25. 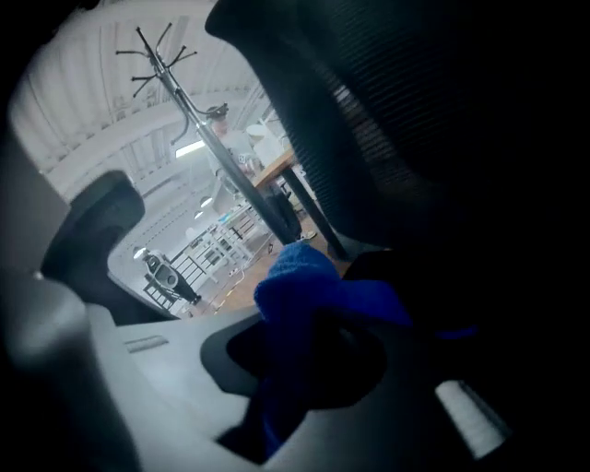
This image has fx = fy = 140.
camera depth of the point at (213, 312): 1.4 m
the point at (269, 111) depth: 2.2 m
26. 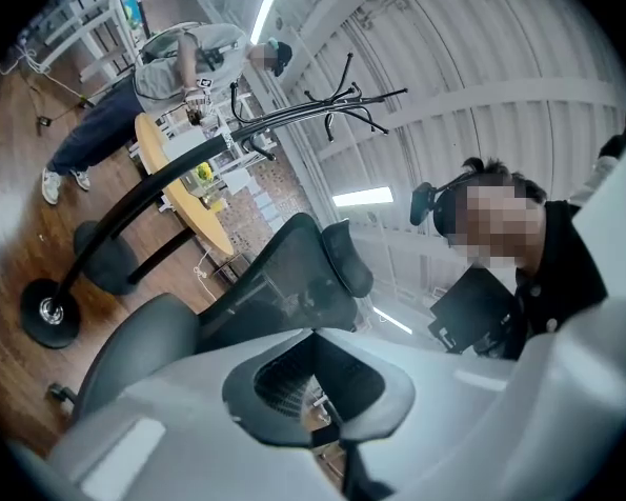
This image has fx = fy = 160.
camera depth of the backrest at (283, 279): 0.4 m
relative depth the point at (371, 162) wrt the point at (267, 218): -0.7 m
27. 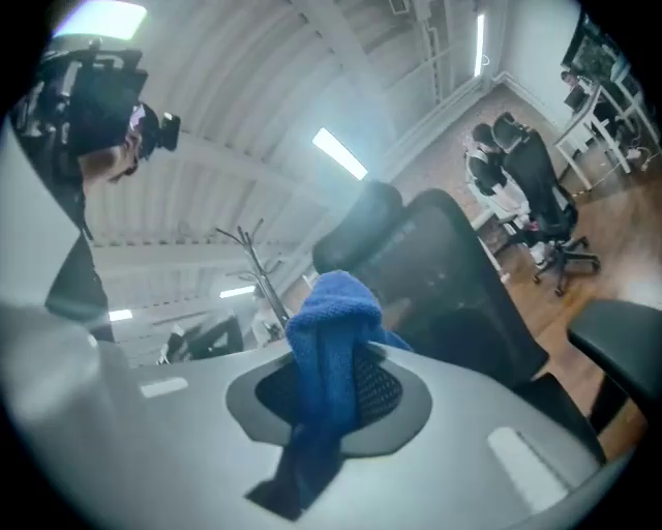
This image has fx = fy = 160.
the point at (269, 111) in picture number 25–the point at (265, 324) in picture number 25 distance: 3.2 m
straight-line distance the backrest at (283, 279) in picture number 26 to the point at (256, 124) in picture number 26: 0.4 m
